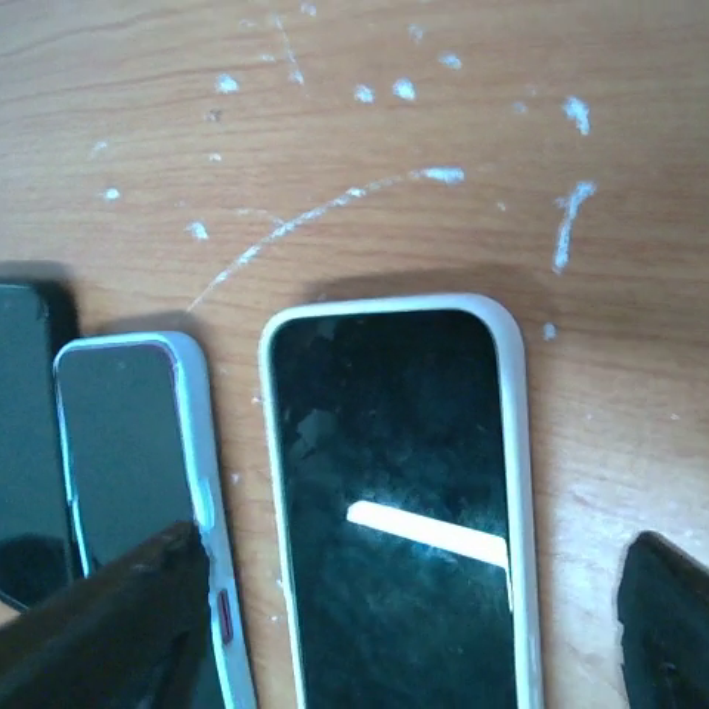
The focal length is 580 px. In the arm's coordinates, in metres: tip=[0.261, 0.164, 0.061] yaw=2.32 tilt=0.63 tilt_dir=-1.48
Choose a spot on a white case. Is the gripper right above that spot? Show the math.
White case: pixel (510, 350)
Where the gripper would land: (512, 475)
Error right in the picture ≈ -0.001 m
Error up in the picture ≈ 0.028 m
Picture right, in the arm's axes = (cos(yaw), sin(yaw)) = (cos(2.32), sin(2.32)) = (-0.681, 0.732)
Picture up, in the arm's axes = (-sin(yaw), cos(yaw)) = (-0.732, -0.681)
Move = error right × picture right + error up × picture up = -0.001 × (-0.681, 0.732) + 0.028 × (-0.732, -0.681) = (-0.020, -0.020) m
Goal = tip + move = (0.261, 0.164) + (-0.020, -0.020) = (0.241, 0.144) m
Length of the move = √((-0.020)² + (-0.020)²) = 0.028 m
Lined up (within 0.02 m)? 0.028 ≥ 0.02, so no
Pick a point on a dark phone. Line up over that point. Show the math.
Dark phone: pixel (15, 324)
Where the gripper would land: (512, 475)
Error right in the picture ≈ -0.210 m
Error up in the picture ≈ 0.029 m
Picture right, in the arm's axes = (cos(yaw), sin(yaw)) = (cos(2.32), sin(2.32)) = (-0.681, 0.732)
Picture up, in the arm's axes = (-sin(yaw), cos(yaw)) = (-0.732, -0.681)
Move = error right × picture right + error up × picture up = -0.210 × (-0.681, 0.732) + 0.029 × (-0.732, -0.681) = (0.122, -0.173) m
Goal = tip + move = (0.261, 0.164) + (0.122, -0.173) = (0.383, -0.009) m
Length of the move = √(0.122² + (-0.173)²) = 0.212 m
Lined up already (within 0.02 m)? 0.212 ≥ 0.02, so no
